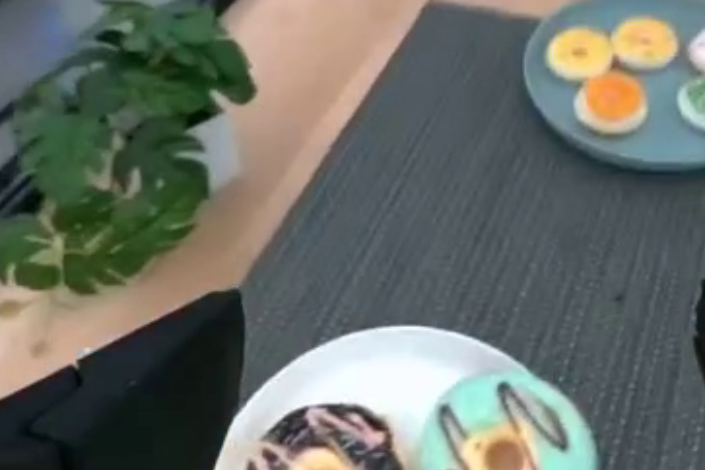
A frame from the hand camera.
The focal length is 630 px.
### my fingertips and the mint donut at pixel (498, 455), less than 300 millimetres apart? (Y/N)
Y

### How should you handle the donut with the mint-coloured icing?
Grip it gently by its sides so that you don't squash it or smear the icing.

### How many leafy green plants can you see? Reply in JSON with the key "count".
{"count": 1}

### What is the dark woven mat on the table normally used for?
It protects the table from spills and scratches when food is served.

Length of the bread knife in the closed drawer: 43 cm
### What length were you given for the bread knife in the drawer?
43 cm

